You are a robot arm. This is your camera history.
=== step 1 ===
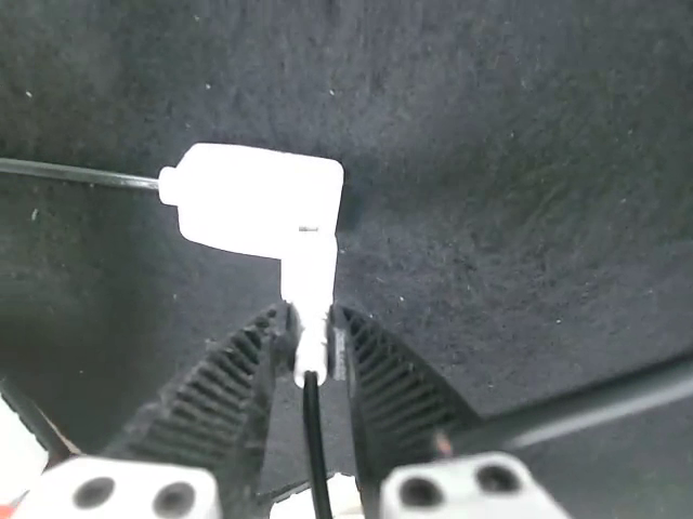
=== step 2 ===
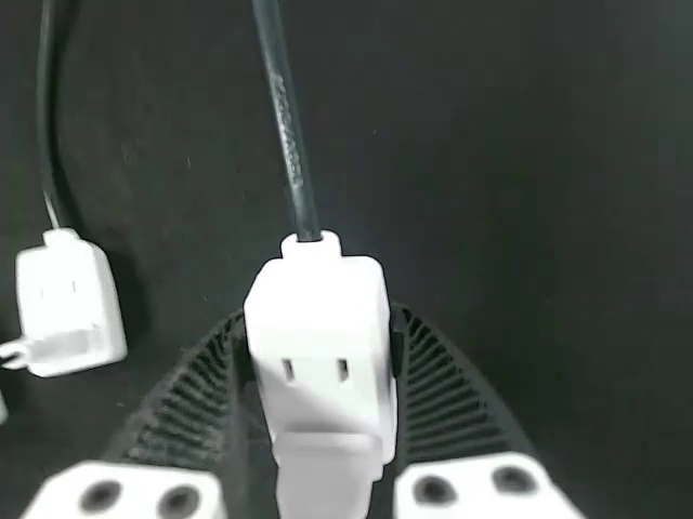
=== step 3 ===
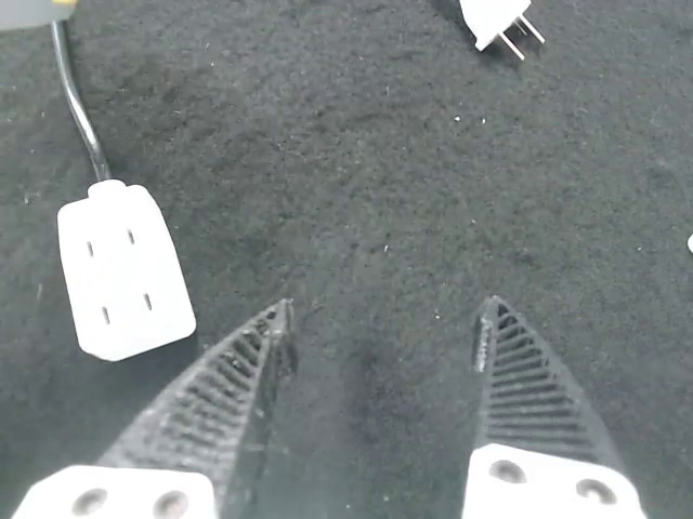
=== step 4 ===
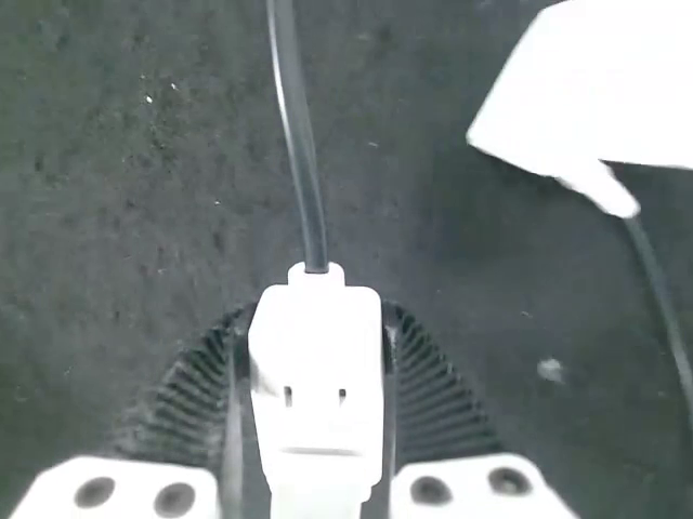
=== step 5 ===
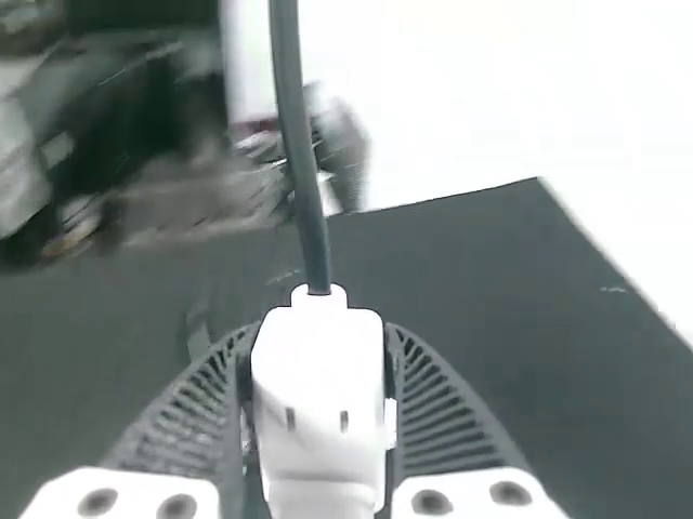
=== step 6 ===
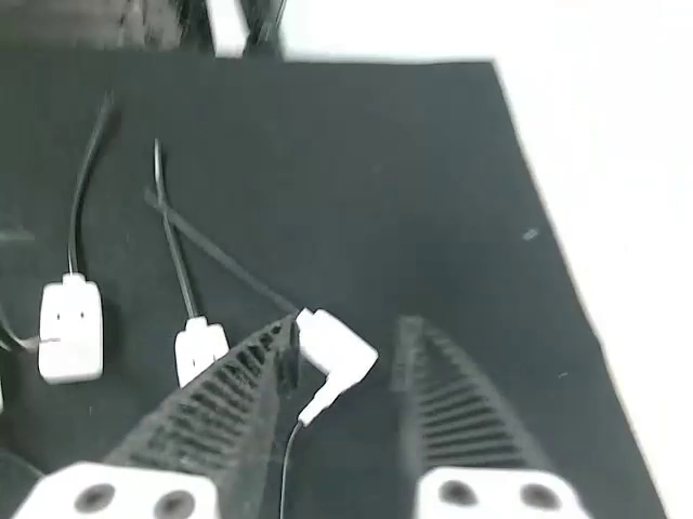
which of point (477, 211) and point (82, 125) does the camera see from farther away Farther: point (477, 211)
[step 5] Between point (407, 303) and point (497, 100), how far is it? ~44.3 cm
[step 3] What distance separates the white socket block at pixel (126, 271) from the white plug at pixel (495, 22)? It's about 16.2 cm.
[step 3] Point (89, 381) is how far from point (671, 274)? ~19.9 cm
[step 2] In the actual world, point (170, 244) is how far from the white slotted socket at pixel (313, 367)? About 12.2 cm.
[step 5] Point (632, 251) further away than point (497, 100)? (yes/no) No
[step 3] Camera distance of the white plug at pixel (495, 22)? Close to 19.1 cm.
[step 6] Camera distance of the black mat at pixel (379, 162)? Close to 38.8 cm.
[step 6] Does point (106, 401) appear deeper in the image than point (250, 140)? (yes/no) No
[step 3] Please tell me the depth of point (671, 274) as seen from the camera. The depth is 17.5 cm.
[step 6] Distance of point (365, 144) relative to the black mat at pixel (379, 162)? Around 1.9 cm, point to point.
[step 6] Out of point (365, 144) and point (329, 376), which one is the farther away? point (365, 144)
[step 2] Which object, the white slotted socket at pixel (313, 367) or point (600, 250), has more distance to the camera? My answer is point (600, 250).
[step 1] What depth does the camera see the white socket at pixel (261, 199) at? The camera is 13.5 cm from the white socket at pixel (261, 199).
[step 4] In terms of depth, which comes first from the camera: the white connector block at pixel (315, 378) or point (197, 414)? Point (197, 414) is nearer.
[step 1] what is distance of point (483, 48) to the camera I'd say 13.5 cm.
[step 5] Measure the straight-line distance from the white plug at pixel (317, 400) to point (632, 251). Close to 53.8 cm.
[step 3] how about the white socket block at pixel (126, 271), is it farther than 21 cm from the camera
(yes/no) No
